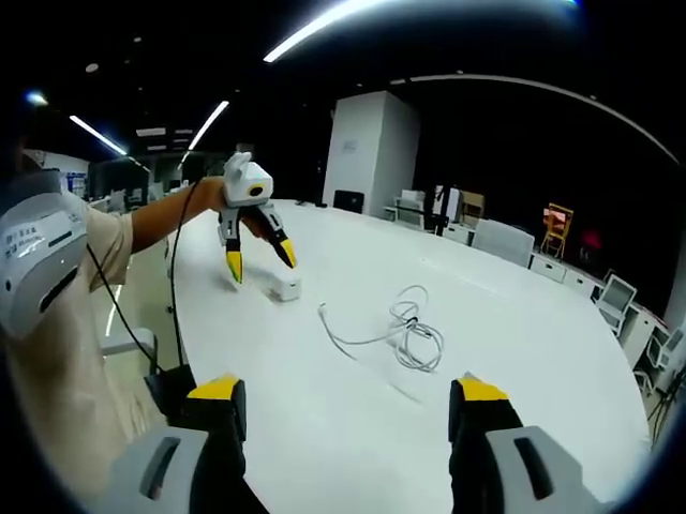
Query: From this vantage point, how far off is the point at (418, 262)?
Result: The depth is 61.6 cm.
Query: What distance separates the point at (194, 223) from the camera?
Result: It's about 75.0 cm away.
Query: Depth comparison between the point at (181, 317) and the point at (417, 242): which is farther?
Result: Farther: the point at (417, 242)
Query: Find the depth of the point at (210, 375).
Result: Approximately 17.2 cm.
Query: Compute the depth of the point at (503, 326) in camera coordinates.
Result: Around 32.8 cm.
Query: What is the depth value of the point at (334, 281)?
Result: It's 42.3 cm away.
